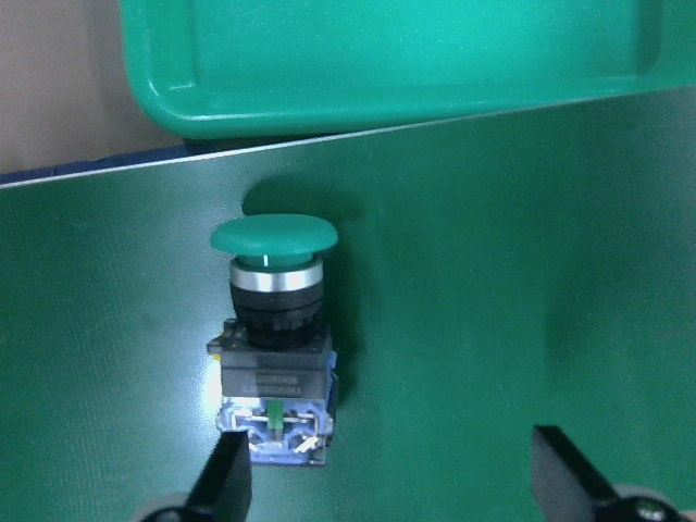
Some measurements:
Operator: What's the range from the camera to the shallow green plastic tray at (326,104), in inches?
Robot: Looks like 8.4 in.
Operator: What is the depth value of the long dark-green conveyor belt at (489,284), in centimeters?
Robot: I'd say 17.4 cm.
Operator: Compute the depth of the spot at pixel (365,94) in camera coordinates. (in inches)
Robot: It's 8.8 in away.
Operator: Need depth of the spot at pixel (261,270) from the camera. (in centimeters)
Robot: It's about 15.4 cm away.
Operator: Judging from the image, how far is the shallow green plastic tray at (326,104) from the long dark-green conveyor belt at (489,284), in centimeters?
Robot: It's about 10.1 cm.
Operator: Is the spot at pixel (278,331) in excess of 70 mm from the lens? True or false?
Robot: true
